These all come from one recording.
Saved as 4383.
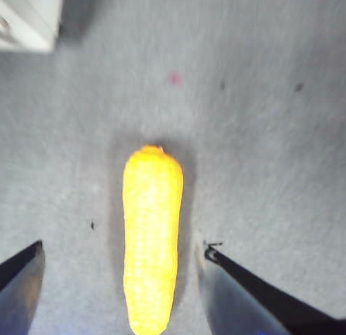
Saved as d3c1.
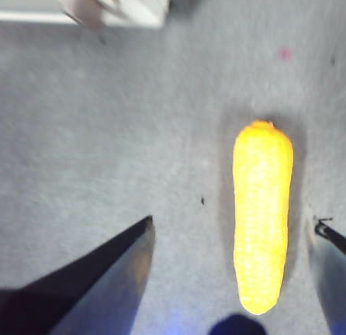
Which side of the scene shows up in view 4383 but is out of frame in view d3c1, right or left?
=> right
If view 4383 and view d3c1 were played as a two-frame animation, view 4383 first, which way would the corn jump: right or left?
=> right
